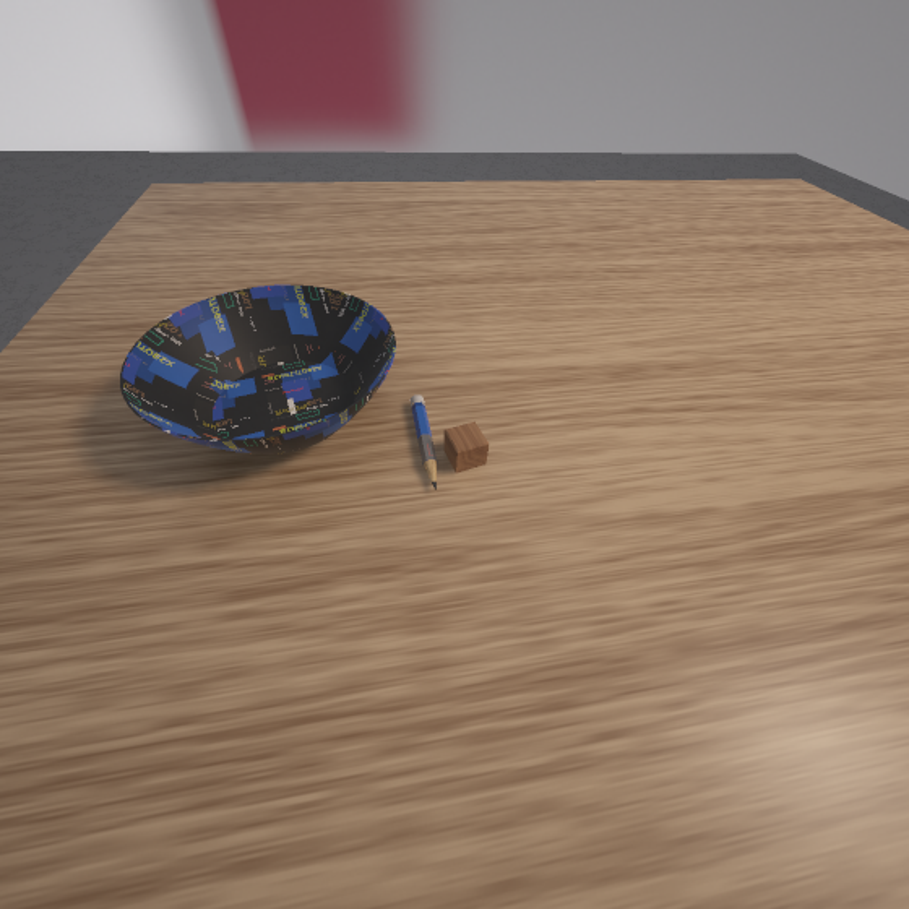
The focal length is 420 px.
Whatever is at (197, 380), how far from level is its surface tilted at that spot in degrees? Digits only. 52
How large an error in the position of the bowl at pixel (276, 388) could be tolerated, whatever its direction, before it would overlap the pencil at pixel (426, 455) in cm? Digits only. 3.0
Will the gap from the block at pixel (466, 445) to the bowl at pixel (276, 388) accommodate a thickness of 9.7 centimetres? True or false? False
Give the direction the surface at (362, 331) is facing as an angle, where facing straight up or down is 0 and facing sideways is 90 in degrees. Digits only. 56
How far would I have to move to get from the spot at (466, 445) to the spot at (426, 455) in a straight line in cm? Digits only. 3.0
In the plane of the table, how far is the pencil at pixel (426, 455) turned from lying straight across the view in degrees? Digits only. 79
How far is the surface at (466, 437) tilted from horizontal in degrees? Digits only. 0
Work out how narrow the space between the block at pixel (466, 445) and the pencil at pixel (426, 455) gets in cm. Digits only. 0.7
